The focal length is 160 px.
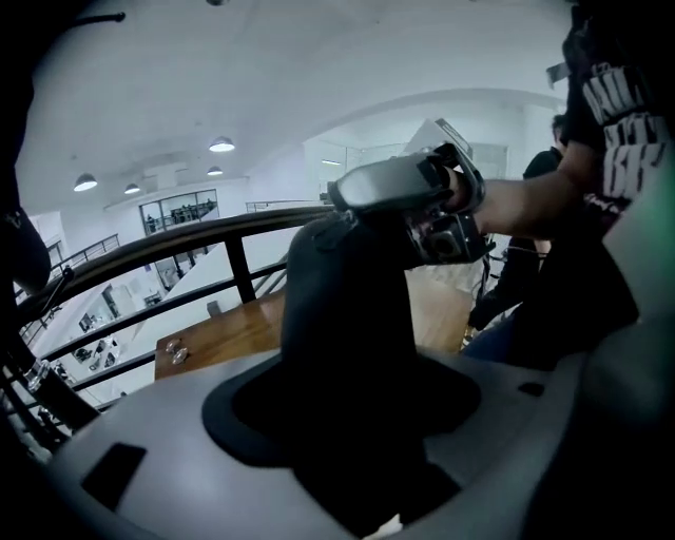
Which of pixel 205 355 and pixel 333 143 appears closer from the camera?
pixel 205 355

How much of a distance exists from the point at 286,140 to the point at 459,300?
13.100 ft

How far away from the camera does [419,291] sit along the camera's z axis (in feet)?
1.990

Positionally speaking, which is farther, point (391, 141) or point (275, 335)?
point (391, 141)

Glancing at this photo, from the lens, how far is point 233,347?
1.127ft

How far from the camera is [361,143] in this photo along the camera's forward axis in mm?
3496

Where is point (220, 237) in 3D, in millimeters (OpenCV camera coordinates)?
(-401, -107, 455)

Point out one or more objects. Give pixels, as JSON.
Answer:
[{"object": "case", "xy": [343, 338]}]

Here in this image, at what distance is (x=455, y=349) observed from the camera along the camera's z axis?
1.143ft

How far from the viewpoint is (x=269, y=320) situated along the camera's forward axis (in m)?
0.445

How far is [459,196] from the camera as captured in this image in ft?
0.371

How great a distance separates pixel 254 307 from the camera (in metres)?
0.495

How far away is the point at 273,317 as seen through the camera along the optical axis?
1.490 ft

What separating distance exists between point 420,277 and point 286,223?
2.130 ft

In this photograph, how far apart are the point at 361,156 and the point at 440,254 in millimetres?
4809

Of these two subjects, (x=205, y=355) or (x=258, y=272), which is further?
(x=258, y=272)

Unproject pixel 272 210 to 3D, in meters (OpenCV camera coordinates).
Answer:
(-0.260, -0.227, 0.559)

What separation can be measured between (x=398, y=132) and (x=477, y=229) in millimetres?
4115
